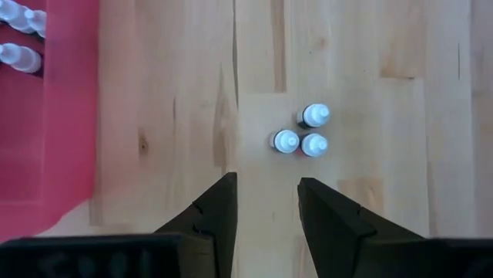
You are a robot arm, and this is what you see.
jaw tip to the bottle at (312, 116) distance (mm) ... 93
